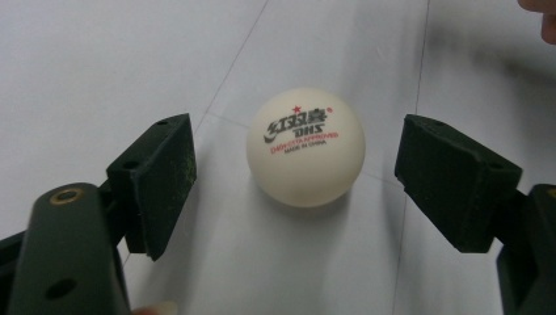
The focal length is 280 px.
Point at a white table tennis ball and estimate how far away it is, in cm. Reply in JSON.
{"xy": [306, 138], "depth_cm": 7.8}
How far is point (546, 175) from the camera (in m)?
0.140
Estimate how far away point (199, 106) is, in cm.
12.3
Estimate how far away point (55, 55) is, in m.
0.121
